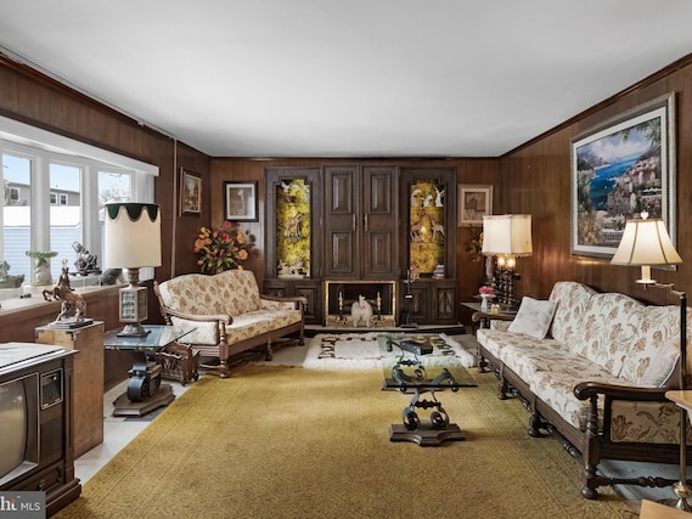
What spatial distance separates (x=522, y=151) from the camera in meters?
6.17

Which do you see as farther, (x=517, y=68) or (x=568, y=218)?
(x=568, y=218)

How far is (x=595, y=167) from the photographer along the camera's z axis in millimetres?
4244

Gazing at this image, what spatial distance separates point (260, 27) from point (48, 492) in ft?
8.36

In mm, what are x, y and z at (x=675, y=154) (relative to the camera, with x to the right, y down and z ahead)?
(2135, -677, 3249)

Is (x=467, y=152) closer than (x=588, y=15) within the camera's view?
No

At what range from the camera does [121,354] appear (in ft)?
15.6

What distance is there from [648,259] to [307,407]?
2.60 m

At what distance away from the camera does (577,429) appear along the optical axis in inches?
109

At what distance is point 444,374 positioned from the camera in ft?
11.3

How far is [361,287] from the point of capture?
7283 millimetres

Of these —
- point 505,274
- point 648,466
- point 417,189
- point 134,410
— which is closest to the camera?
point 648,466

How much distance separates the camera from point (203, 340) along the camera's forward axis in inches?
190

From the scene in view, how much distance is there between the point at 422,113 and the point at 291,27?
2.14 meters

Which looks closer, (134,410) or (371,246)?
(134,410)

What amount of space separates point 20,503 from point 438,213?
19.4 feet

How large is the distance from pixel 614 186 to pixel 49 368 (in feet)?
13.2

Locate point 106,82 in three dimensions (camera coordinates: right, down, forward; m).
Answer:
(-1.72, -1.28, 3.65)

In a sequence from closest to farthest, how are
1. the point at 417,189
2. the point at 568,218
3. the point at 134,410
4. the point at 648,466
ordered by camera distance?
1. the point at 648,466
2. the point at 134,410
3. the point at 568,218
4. the point at 417,189

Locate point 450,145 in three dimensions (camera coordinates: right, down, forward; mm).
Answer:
(1278, -1396, 6153)

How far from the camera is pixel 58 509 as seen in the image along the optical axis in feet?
8.07

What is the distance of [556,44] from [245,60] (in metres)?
1.87

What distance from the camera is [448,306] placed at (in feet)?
23.0
